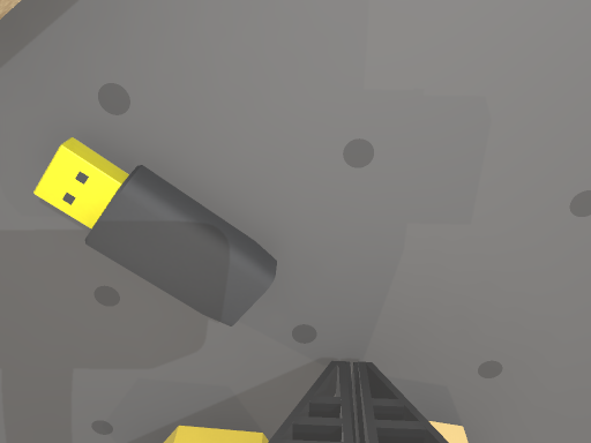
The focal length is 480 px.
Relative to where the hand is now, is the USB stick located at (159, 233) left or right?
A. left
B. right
A
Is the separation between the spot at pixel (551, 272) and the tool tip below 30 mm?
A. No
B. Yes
A
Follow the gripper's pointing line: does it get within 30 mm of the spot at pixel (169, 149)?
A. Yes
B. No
B
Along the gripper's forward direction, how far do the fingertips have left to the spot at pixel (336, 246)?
0.5 cm
